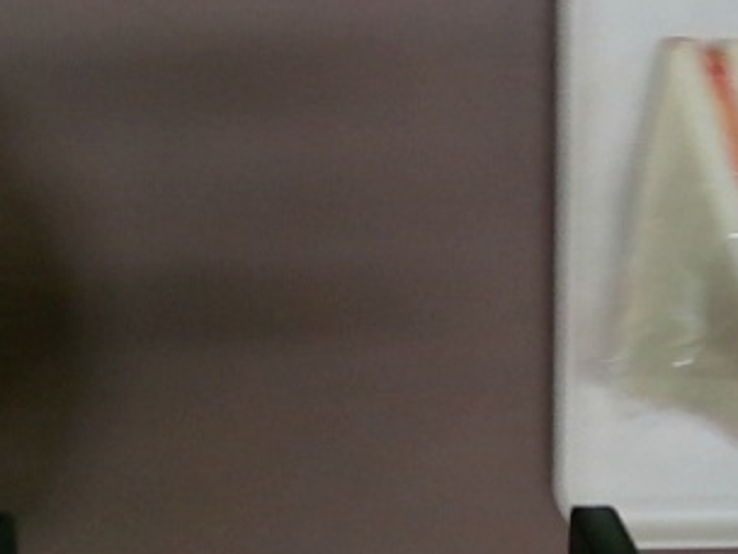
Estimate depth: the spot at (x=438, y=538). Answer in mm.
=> Approximately 431 millimeters.
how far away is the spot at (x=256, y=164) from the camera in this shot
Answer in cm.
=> Around 37.6 centimeters.
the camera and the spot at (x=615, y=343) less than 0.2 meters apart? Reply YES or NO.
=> NO
